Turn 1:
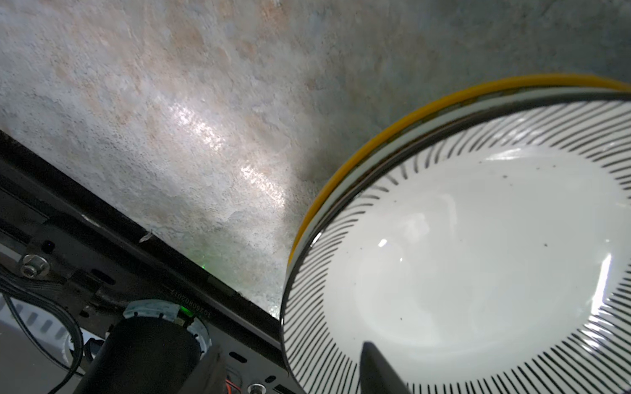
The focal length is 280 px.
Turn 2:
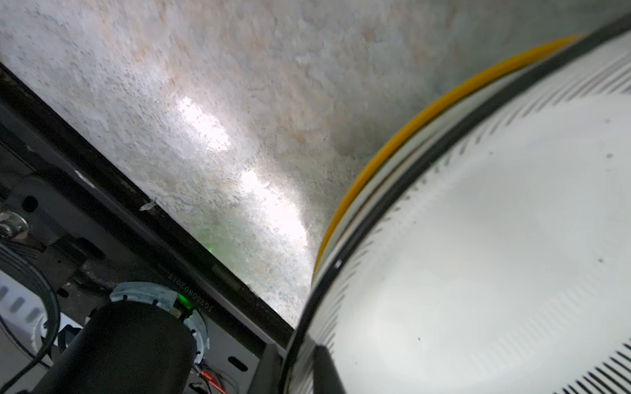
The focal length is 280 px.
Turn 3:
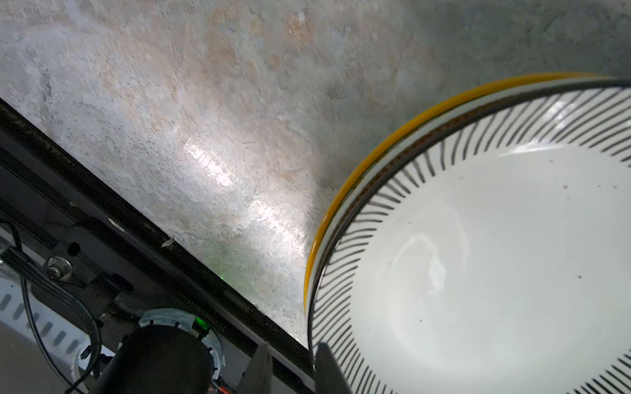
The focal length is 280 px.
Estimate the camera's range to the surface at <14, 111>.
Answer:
5.9 inches
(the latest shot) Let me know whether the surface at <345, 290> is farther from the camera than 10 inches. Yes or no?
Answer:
no
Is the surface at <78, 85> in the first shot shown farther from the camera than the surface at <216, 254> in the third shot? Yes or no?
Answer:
no
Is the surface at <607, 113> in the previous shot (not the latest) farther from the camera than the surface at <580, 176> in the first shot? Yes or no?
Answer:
no
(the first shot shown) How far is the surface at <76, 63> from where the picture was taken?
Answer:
5.0 inches
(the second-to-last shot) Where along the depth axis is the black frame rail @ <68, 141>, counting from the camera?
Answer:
5.3 inches
